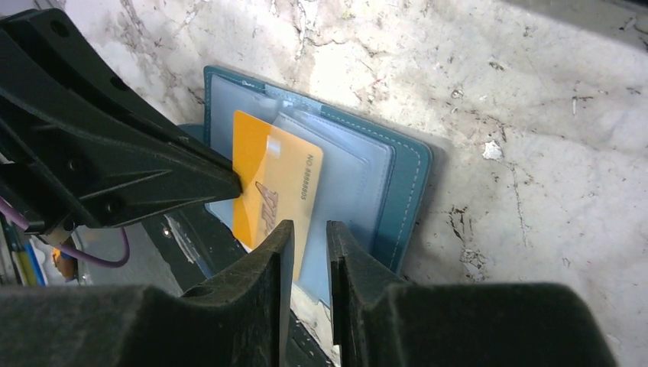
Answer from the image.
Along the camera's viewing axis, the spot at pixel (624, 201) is 3.5 inches out.
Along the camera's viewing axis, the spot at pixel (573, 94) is 3.6 inches out.
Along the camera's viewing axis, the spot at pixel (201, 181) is 6.9 inches out.
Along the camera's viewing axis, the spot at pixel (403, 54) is 4.9 inches out.
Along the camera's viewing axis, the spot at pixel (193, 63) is 9.0 inches out.
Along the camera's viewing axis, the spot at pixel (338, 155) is 5.8 inches out.
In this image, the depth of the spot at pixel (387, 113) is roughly 5.3 inches.
